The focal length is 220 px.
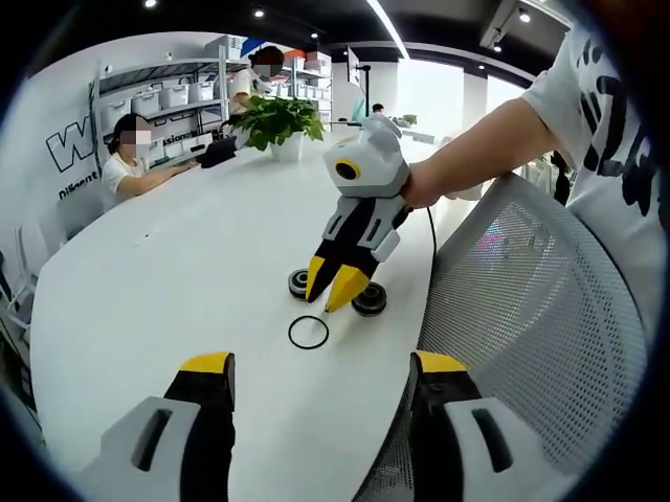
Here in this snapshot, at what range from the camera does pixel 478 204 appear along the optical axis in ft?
0.926

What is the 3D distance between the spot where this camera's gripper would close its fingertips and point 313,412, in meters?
0.095

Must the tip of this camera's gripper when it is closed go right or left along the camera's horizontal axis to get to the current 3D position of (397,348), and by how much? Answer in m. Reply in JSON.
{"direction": "right", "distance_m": 0.065}

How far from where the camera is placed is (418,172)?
0.781ft

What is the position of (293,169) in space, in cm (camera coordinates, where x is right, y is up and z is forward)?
(-14.1, 30.9, 75.1)

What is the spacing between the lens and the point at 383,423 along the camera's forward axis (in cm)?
15.1

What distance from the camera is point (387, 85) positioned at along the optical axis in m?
3.608

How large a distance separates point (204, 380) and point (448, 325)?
0.832 ft

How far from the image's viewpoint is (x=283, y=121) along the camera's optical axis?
0.715 metres

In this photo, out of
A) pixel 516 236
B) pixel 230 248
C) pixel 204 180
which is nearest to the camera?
pixel 516 236

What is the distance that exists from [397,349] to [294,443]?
14.0cm

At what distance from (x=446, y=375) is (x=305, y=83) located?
445.2cm

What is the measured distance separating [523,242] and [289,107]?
870 mm

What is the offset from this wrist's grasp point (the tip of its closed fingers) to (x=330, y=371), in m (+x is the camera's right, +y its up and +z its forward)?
(-0.006, -0.055, 0.080)

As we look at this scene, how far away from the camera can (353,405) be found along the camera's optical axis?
0.548ft

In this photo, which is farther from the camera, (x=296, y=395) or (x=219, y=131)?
(x=219, y=131)

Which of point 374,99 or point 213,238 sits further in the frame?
point 374,99

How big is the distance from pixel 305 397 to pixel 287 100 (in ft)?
3.088

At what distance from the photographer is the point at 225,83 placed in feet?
5.415

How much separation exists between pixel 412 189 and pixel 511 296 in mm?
164

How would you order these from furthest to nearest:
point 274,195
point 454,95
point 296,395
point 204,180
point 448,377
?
point 454,95
point 204,180
point 274,195
point 296,395
point 448,377

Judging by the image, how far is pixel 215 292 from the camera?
27.9 cm

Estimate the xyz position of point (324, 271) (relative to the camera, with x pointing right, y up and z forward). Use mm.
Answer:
(-9, -16, 233)

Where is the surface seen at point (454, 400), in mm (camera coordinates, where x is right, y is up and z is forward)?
(46, -54, 61)

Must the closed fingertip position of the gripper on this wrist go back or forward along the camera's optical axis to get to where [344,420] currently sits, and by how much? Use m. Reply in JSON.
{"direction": "forward", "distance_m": 0.039}

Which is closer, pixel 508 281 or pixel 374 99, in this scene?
pixel 508 281

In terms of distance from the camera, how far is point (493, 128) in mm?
195
